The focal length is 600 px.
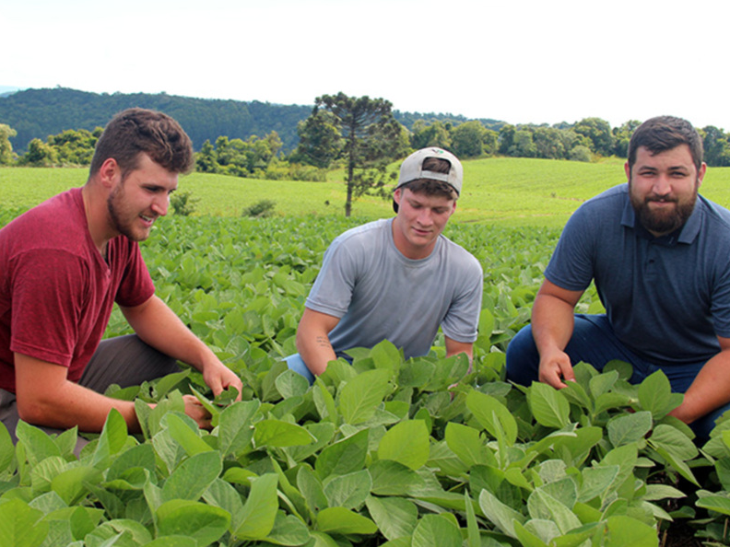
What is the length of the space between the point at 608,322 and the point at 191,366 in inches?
83.2

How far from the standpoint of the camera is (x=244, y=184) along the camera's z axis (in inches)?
1918

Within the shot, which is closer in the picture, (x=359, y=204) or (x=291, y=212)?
(x=291, y=212)

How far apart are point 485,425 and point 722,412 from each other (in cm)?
134

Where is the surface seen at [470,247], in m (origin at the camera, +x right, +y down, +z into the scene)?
(1.75, -0.44, 10.01)

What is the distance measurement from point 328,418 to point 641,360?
2.04 m

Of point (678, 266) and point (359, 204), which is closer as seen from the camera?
point (678, 266)

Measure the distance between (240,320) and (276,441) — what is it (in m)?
1.58

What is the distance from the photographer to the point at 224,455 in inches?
53.4

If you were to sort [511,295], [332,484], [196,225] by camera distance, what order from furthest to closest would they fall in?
[196,225] → [511,295] → [332,484]

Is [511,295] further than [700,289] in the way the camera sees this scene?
Yes

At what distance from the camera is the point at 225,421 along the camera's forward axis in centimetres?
140

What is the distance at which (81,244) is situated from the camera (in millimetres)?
2009

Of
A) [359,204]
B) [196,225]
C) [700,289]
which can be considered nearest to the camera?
[700,289]

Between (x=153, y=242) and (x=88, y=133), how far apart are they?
78.3m

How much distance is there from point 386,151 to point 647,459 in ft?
152

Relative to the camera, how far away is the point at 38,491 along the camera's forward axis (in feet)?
4.01

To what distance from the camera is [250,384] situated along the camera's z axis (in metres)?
2.11

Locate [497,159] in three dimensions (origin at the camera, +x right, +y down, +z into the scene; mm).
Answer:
(15915, -13725, 72370)

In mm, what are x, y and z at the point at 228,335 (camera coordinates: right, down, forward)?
(-634, 287, 2775)

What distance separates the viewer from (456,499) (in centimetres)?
129

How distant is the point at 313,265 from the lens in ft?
22.6

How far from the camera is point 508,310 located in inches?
144
